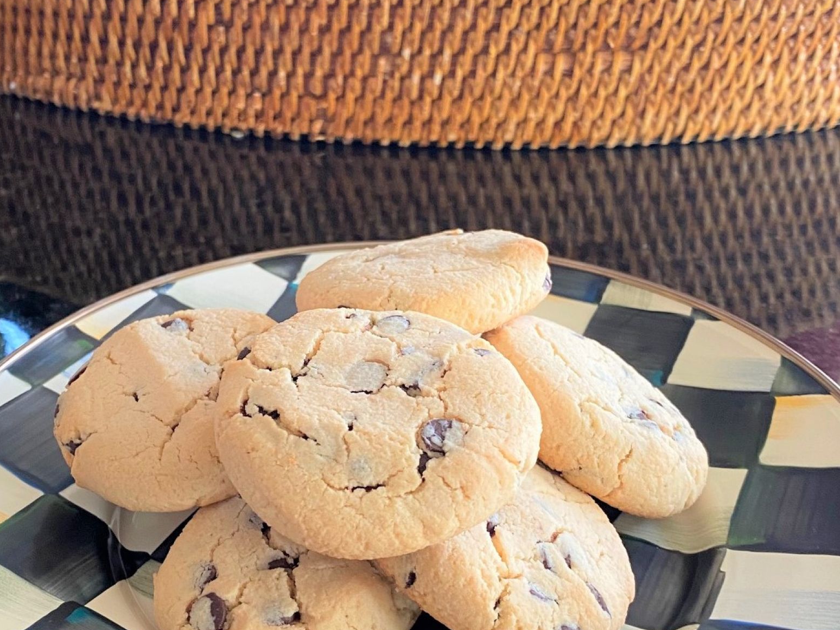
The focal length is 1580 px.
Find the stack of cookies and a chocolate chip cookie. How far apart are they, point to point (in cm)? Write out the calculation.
Stack of cookies: pixel (380, 463), depth ~ 36.5 cm
Chocolate chip cookie: pixel (373, 431), depth ~ 37.1 cm
Gap in the image plane ~ 0.7 cm
Depth gap = 37.1 - 36.5 = 0.6 cm
Straight-line distance = sqrt(gap in the image plane**2 + depth gap**2) = sqrt(0.7**2 + 0.6**2) = 0.9 cm
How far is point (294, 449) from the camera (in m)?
0.367
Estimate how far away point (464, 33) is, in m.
0.628
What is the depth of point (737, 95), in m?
0.663
